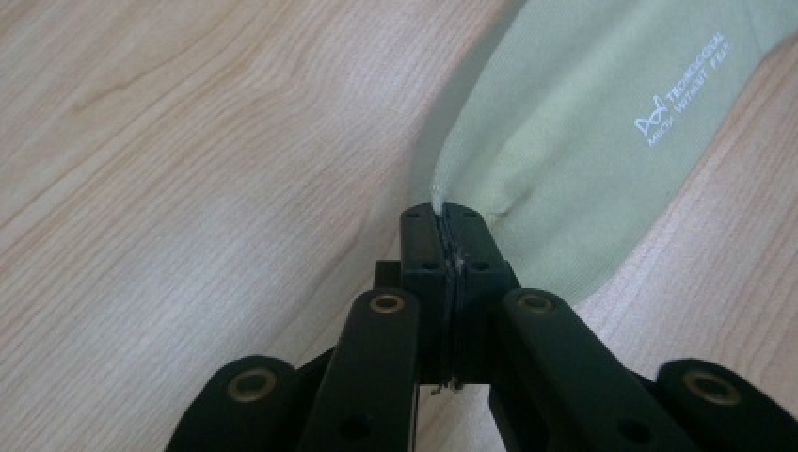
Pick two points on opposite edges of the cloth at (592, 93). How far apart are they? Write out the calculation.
Physical span ≈ 6.8 cm
Endpoints: (506, 31), (692, 166)
Apparent span = √((692 − 506)² + (166 − 31)²) = 230 px
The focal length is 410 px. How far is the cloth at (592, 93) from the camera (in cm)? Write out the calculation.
Depth = focal length × physical span / apparent span = 410 × 6.8 / 230 = 12.1 cm
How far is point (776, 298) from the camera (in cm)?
12.1
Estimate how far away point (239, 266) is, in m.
0.122
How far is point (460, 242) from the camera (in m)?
0.086
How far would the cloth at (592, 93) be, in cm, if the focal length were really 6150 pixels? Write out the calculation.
Depth = focal length × physical span / apparent span = 6150 × 6.8 / 230 = 181.8 cm
